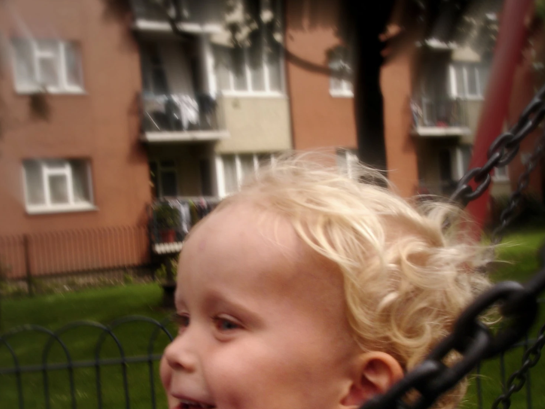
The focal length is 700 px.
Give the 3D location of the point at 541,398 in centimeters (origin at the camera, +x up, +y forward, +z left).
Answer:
(-117, 424, -161)

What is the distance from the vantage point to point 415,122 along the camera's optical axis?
915 cm

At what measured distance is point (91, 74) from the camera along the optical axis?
26.4 feet

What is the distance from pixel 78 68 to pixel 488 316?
7.61 metres

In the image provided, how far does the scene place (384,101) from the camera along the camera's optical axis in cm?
783

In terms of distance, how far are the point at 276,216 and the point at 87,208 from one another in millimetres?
7322

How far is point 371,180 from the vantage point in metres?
1.13

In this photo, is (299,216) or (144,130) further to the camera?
(144,130)

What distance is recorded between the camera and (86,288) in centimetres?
702

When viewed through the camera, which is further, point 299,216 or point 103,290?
point 103,290

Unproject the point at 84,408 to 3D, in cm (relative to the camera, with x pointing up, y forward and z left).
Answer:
(-129, 430, 119)

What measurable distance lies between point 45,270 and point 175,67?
2.85m

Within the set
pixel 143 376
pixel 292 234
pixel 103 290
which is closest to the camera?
pixel 292 234

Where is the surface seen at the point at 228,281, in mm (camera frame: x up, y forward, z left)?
(-85, 766, 48)

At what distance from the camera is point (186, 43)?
832 cm

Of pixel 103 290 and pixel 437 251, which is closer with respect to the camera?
pixel 437 251

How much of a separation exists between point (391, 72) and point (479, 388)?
22.4ft

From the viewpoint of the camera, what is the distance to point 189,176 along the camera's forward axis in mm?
8240

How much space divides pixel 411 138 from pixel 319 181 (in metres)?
8.63

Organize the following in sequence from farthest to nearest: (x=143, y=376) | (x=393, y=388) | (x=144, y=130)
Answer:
(x=144, y=130) > (x=143, y=376) > (x=393, y=388)

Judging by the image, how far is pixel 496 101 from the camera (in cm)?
174

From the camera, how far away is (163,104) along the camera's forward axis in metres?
8.33

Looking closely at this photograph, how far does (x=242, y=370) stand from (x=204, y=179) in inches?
302
